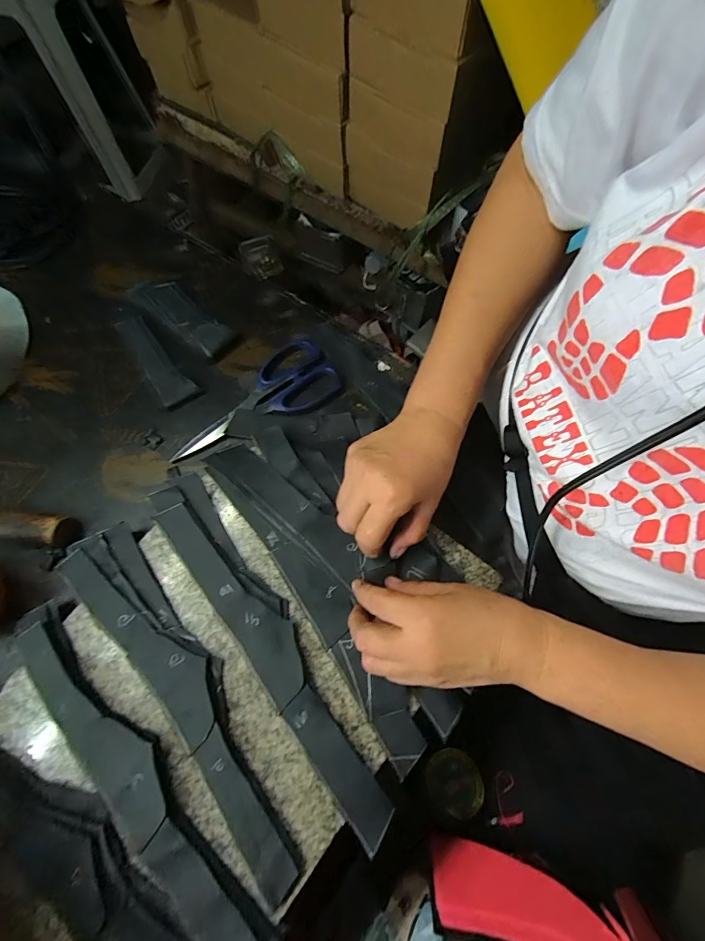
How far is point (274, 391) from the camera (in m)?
0.423
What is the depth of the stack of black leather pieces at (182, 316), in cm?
47.3
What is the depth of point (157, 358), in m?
0.455
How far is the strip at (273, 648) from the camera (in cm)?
33.3
